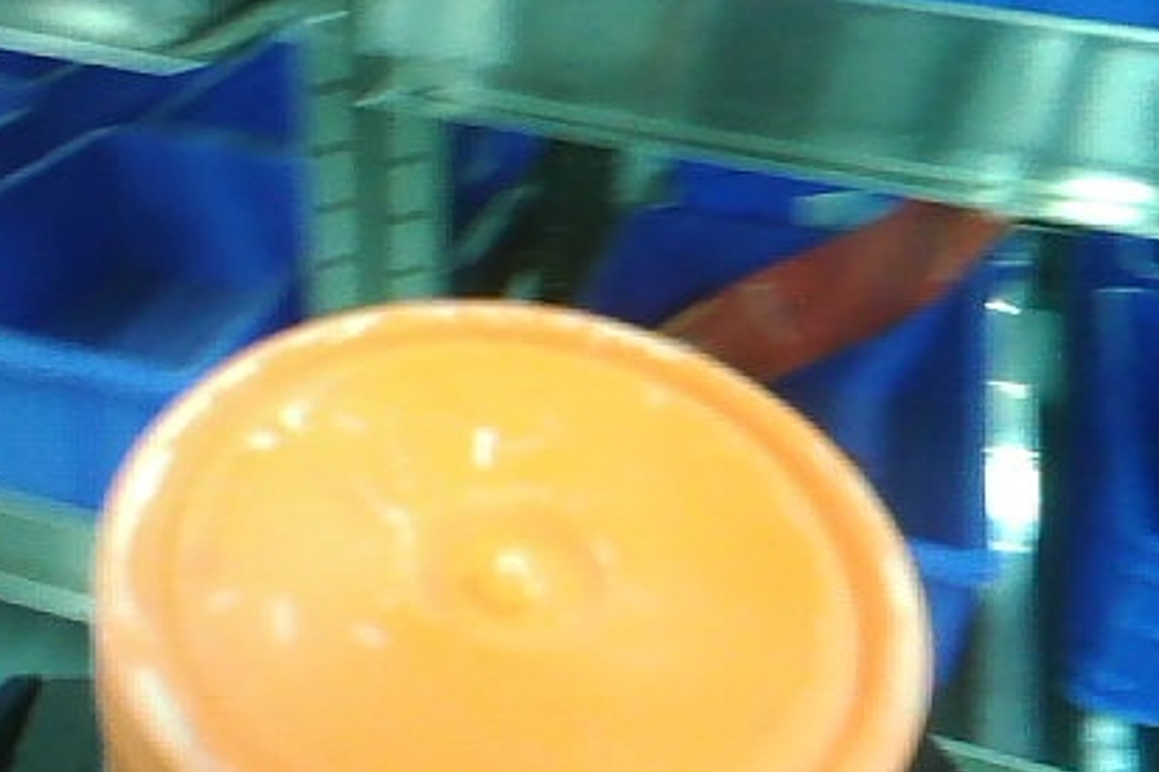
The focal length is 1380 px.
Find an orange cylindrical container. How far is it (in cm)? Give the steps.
Location: (514, 638)
Opposite edges: (99, 701), (924, 701)
Apparent size = 924 - 99 = 825 px
True size ≈ 4.8 cm
Distance = focal length * true size / apparent size = 1380 * 4.8 / 825 = 8.0 cm
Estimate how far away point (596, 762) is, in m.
0.077
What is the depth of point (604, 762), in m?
0.077
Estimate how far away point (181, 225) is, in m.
1.581
